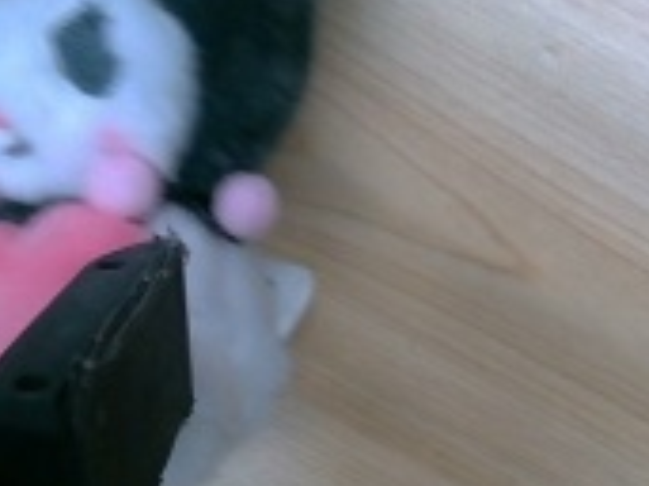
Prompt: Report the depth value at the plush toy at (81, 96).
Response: 11.2 centimeters

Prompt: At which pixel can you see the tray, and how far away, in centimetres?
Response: Tray not visible

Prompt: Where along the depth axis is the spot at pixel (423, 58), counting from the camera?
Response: 15.9 centimeters

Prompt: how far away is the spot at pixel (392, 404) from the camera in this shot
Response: 15.7 centimeters

